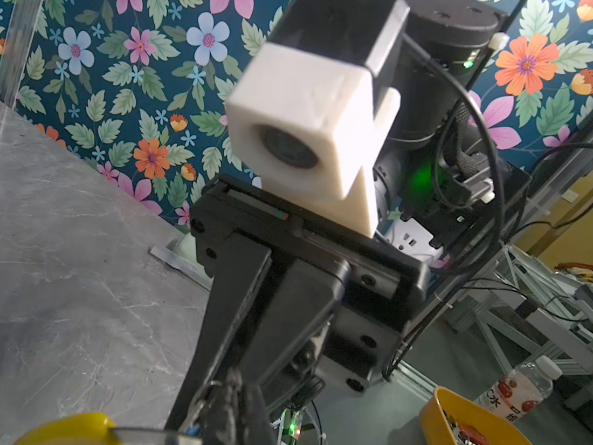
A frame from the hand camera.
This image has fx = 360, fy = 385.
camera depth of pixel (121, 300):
20.5 inches.
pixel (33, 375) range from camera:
14.8 inches.
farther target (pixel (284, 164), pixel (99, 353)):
Pixel (99, 353).
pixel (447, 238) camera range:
9.8 inches.
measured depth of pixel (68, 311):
17.9 inches.
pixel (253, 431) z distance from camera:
3.0 inches.
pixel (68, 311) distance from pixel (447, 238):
18.3 inches.
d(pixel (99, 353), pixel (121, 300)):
3.6 inches.
